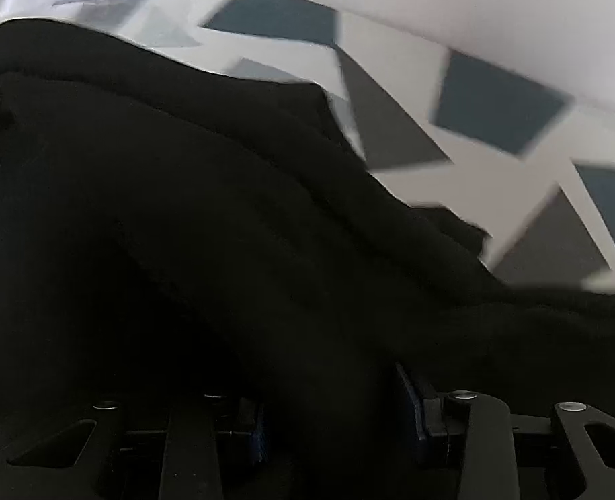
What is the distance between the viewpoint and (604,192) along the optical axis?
0.909 feet

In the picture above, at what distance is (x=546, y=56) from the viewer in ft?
1.107

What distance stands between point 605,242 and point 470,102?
0.427 feet

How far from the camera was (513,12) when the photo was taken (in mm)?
325

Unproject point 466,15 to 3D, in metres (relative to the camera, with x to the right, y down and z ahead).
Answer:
(0.119, -0.182, 0.343)

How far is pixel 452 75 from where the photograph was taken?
0.335 meters

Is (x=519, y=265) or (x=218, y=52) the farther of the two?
(x=218, y=52)

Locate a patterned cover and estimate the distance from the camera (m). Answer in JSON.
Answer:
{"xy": [499, 103], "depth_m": 0.321}

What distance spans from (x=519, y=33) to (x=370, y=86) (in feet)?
0.445

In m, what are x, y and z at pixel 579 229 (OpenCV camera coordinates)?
(0.153, -0.012, 0.255)

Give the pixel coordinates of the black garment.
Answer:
(203, 217)

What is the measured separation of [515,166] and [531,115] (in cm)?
6.4

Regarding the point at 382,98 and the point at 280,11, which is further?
the point at 280,11

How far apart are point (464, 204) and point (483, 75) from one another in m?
0.144

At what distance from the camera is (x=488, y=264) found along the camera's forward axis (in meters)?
0.233

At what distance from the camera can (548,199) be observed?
265 mm

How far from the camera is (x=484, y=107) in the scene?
0.315 metres

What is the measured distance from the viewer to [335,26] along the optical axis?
0.360 meters

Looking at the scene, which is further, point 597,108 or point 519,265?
point 597,108
